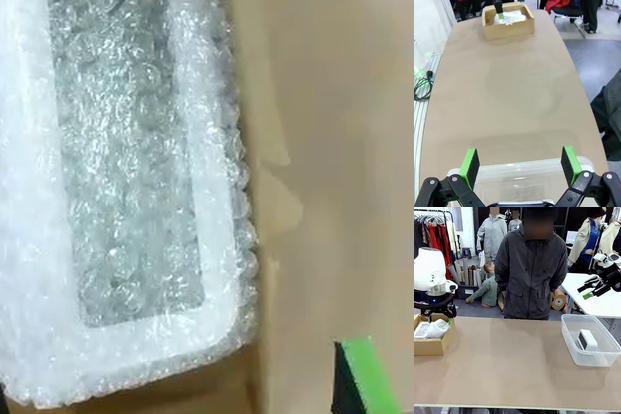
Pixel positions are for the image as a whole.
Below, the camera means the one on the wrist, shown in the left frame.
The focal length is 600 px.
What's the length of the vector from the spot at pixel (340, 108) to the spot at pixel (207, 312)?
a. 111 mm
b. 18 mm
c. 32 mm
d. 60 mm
a.
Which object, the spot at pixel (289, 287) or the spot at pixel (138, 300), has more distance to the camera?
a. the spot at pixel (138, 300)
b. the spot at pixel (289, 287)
b.
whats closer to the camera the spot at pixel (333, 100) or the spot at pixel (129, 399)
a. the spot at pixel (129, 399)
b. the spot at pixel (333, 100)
b.
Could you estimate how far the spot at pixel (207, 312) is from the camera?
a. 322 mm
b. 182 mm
b.
